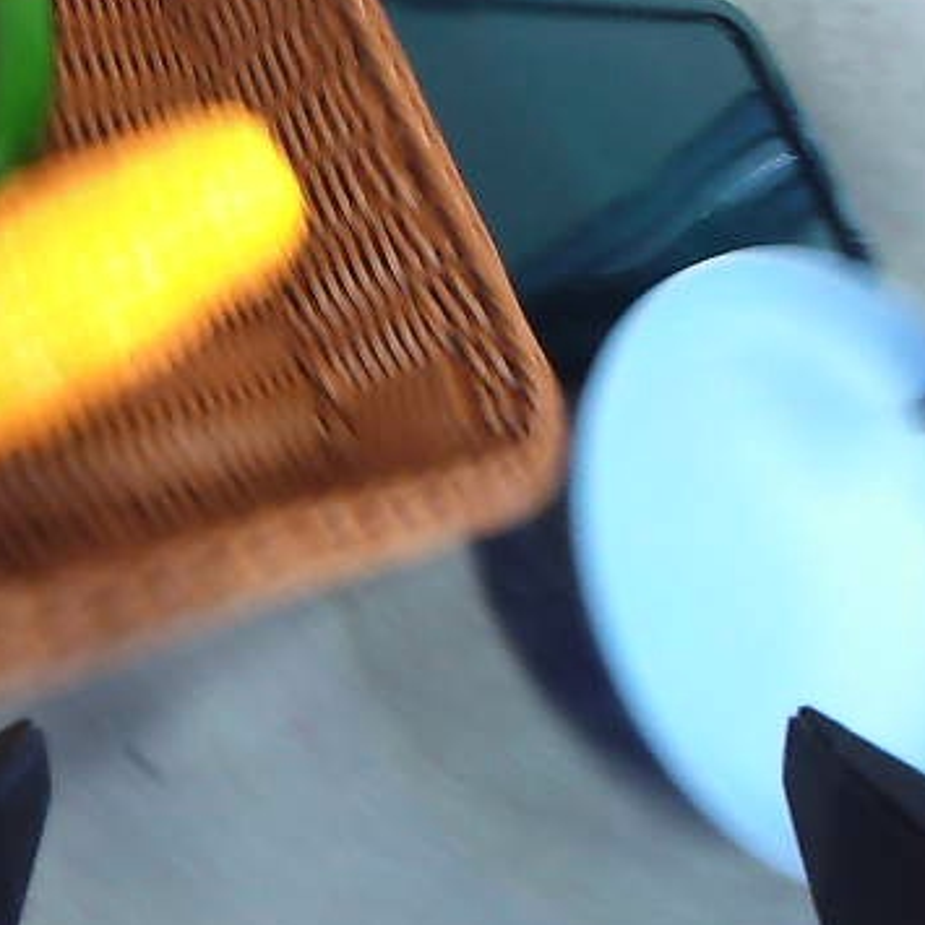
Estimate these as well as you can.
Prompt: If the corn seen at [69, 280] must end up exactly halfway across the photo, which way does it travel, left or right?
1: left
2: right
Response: 2

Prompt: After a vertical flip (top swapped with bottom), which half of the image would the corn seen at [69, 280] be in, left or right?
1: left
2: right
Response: 1

